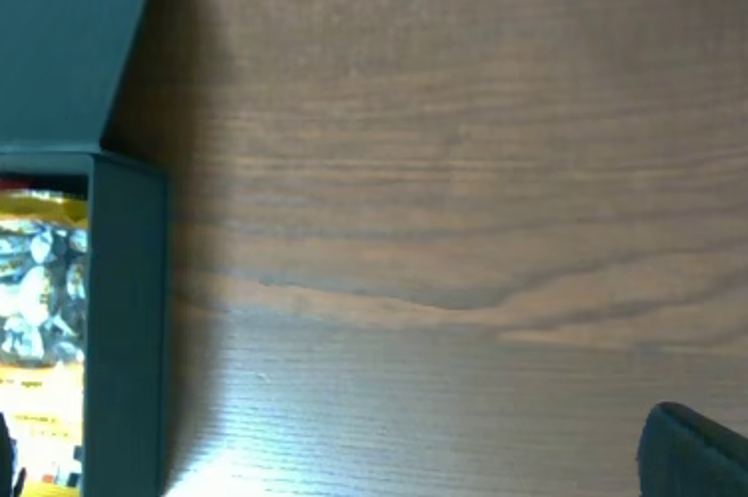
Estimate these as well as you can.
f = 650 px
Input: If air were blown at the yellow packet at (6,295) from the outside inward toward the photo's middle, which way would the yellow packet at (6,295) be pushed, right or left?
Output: right
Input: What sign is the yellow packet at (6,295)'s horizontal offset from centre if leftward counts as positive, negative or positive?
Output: positive
